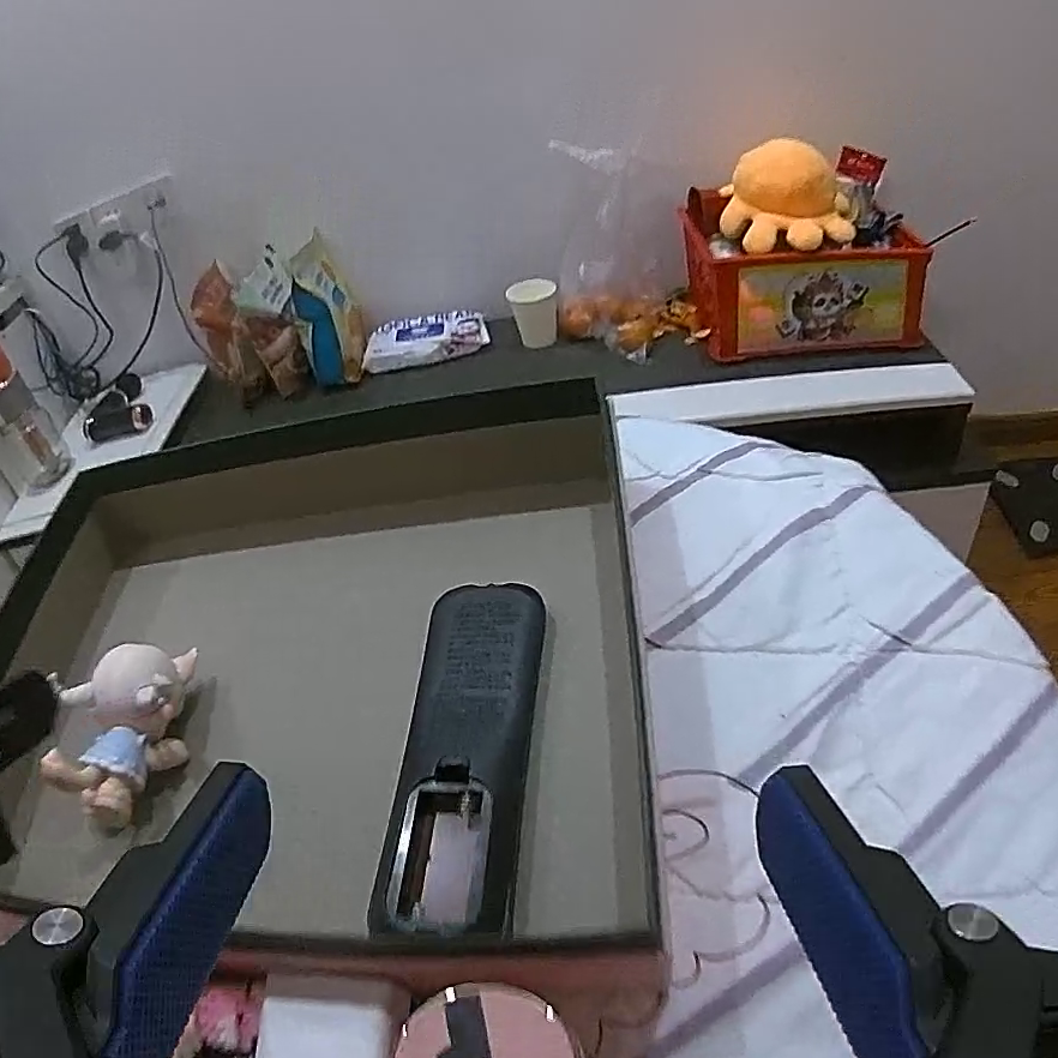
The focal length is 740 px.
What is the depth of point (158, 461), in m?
0.33
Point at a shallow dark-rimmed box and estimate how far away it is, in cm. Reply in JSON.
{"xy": [299, 553], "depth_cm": 33.4}
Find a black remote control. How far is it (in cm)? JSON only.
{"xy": [446, 878], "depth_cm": 20.7}
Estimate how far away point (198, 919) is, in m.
0.08
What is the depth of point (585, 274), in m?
0.96
